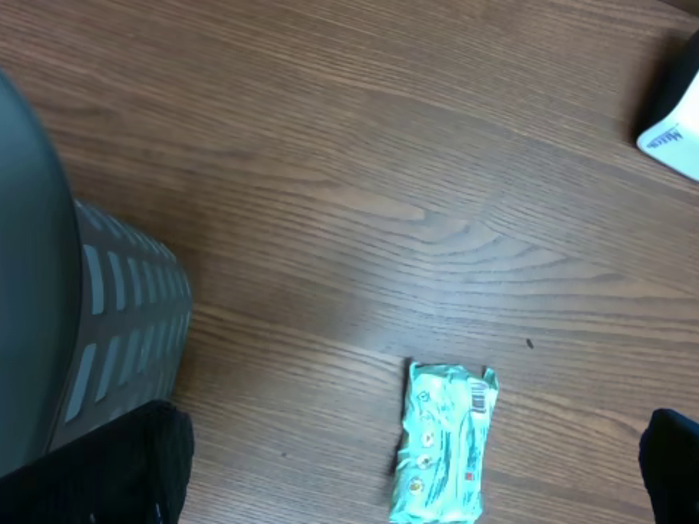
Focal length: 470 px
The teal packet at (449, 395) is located twenty-nine centimetres from the end effector's fingertips.
